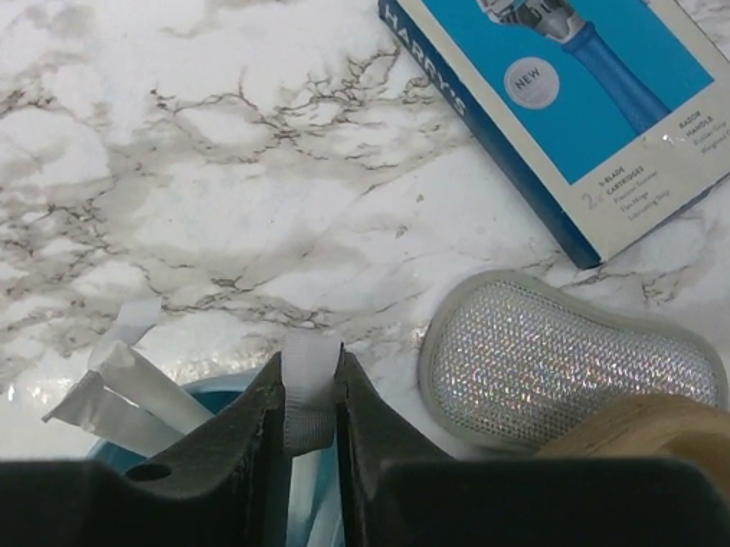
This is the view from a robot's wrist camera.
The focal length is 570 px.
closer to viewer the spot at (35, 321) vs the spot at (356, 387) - The spot at (356, 387)
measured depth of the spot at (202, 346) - 0.318 meters
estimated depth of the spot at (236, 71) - 0.335 meters
